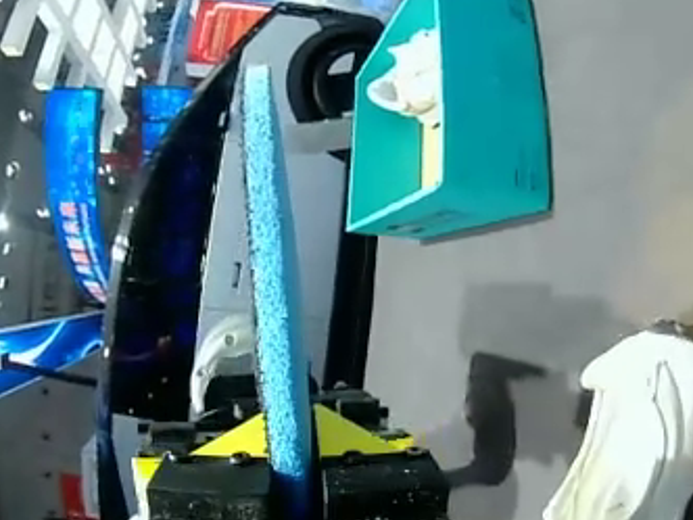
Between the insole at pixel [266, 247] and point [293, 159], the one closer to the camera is the insole at pixel [266, 247].
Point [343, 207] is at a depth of two hundred eighty centimetres.
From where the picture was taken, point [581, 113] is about thirty-nine centimetres away.
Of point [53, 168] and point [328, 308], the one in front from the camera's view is point [328, 308].
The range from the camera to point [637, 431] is twenty-three centimetres.
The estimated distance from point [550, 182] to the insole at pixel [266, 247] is forty-four centimetres.
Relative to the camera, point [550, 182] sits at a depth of forty-five centimetres.
